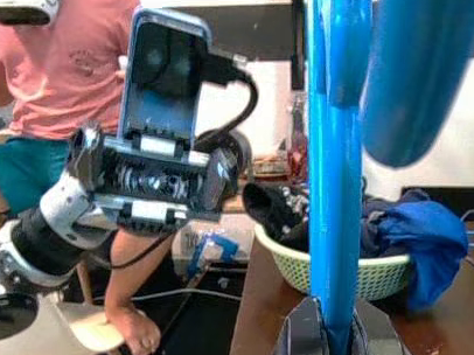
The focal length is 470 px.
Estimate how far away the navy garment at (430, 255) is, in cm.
63.6
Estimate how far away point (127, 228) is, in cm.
26.5
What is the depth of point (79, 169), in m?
0.24
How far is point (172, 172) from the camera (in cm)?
26.8
